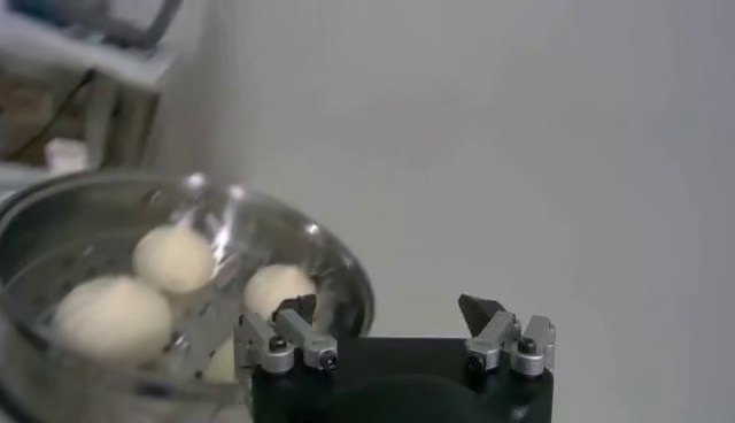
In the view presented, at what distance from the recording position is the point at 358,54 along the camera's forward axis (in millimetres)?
645

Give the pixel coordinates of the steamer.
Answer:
[334,259]

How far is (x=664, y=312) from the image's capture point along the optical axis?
1.239 ft

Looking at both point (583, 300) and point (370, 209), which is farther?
point (370, 209)

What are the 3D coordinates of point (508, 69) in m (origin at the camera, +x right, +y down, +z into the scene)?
(0.181, -0.190, 0.496)

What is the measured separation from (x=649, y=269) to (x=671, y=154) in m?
0.120

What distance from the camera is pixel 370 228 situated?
24.81 inches

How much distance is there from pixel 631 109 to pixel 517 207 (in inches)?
6.49

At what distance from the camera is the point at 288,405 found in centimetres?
12.7

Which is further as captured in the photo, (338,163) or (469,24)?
(338,163)

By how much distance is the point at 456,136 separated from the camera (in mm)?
544

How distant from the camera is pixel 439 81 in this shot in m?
0.557

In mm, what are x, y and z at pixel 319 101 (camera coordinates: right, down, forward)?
(-97, -207, 699)

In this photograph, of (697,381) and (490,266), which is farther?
(490,266)

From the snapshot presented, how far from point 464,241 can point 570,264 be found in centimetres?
14.2

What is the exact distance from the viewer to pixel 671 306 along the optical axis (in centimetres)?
37.4

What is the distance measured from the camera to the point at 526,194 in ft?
1.602

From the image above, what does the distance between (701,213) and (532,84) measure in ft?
0.763
